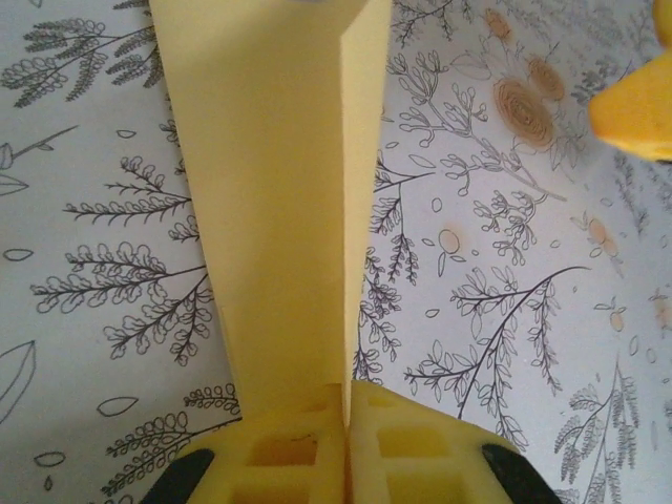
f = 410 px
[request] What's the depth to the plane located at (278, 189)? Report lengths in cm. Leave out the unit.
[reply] 10.0
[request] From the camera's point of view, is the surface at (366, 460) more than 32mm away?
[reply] Yes
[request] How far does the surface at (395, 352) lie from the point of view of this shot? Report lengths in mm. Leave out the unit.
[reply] 116
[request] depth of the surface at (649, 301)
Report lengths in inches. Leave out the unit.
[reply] 7.4
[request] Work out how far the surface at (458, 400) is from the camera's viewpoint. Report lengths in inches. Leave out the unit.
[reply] 4.7
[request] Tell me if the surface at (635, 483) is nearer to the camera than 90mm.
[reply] No
